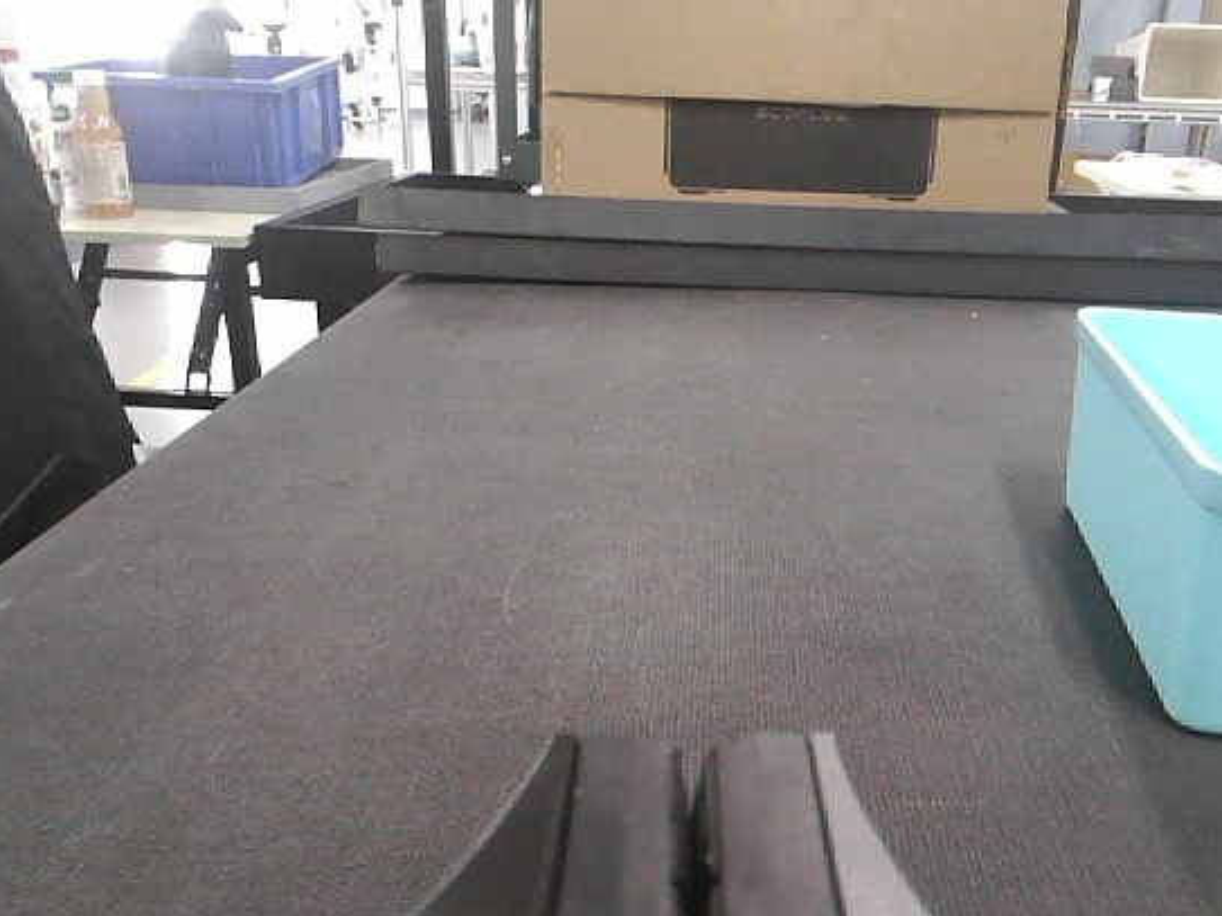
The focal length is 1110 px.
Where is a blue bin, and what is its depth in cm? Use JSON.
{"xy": [257, 129], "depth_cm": 152.6}
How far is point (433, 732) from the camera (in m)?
0.371
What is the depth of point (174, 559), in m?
0.488
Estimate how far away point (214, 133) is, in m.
1.522
